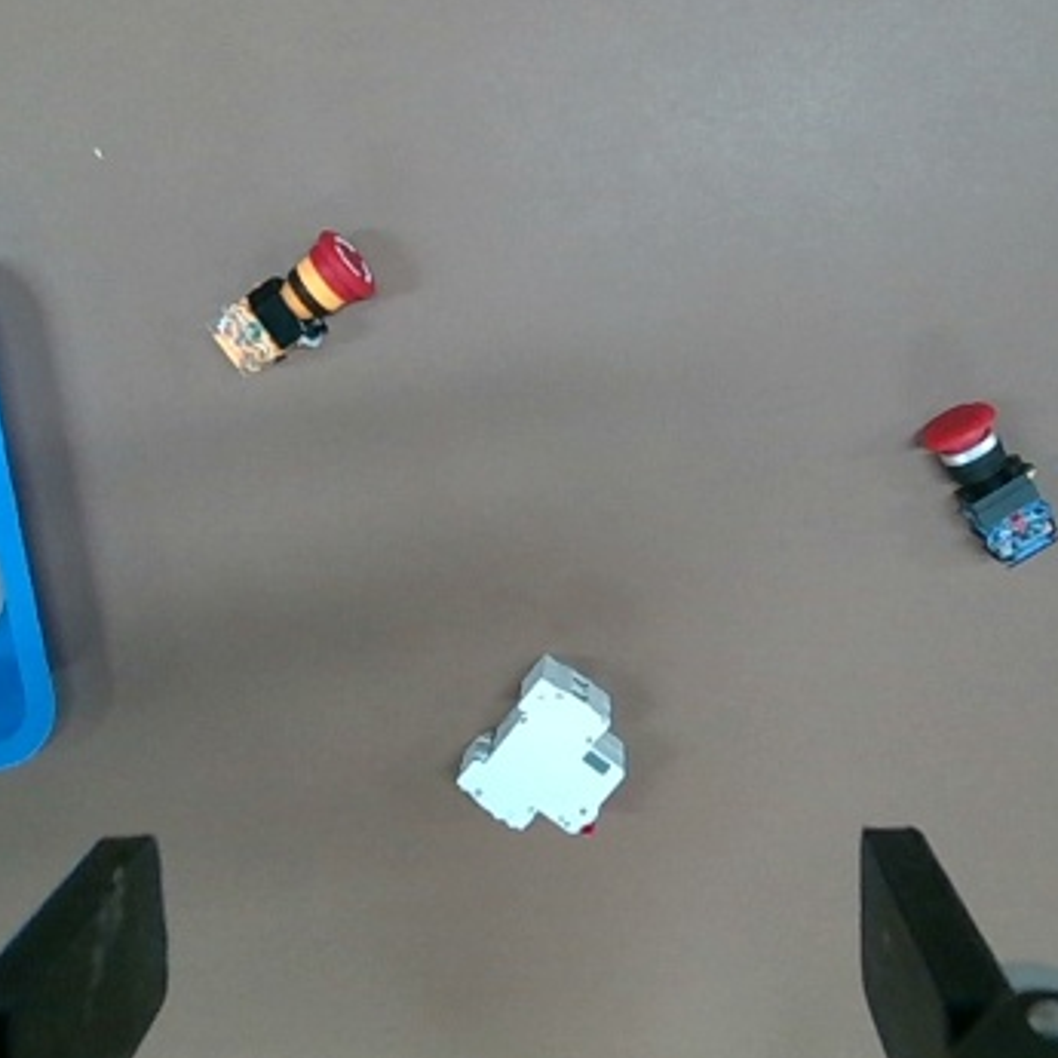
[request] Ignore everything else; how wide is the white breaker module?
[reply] Approx. 3.4 in
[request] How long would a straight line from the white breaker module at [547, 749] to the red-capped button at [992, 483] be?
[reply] Approx. 10.2 in
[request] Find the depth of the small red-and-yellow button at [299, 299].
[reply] Approx. 22.6 in
